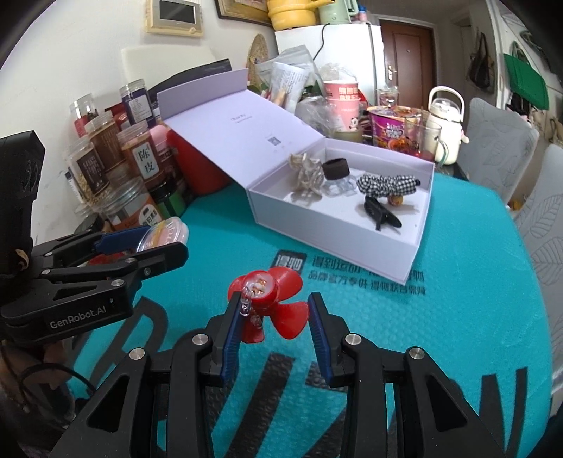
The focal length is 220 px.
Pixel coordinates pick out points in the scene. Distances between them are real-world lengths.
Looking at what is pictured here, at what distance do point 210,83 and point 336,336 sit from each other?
45.4 cm

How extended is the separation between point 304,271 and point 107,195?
0.343 meters

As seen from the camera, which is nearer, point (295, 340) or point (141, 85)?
point (295, 340)

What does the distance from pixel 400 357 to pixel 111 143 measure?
1.450 feet

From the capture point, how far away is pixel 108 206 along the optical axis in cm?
24.8

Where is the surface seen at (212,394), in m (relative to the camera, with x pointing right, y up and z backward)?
(-0.060, -0.142, -0.157)

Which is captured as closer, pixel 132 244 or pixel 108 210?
pixel 132 244

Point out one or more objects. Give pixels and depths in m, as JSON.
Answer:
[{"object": "small red fan", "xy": [271, 303], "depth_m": 0.104}]

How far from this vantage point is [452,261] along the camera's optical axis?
21.0 cm

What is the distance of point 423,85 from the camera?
2.267 m

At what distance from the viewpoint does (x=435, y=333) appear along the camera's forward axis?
157 mm

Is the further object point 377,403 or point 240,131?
point 240,131

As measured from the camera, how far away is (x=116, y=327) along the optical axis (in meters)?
0.218

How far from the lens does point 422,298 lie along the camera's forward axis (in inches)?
7.45

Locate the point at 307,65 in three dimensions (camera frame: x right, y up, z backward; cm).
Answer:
(8.7, 50.3, -47.0)

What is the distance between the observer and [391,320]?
0.182 meters

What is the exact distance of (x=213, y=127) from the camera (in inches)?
12.71

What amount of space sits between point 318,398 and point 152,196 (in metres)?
0.377
